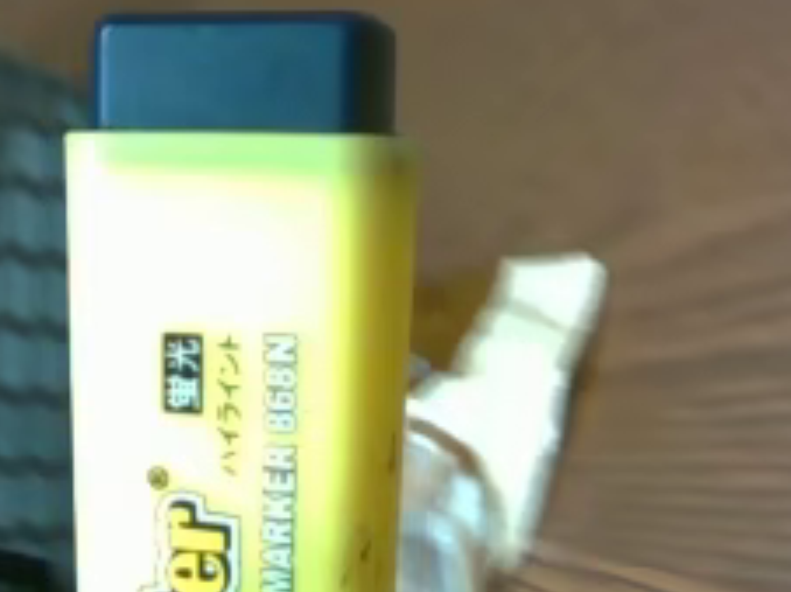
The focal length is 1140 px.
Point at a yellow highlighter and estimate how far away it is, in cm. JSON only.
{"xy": [243, 208], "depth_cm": 7.5}
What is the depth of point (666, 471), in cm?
36.6
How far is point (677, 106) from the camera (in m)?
0.376
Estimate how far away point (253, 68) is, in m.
0.076
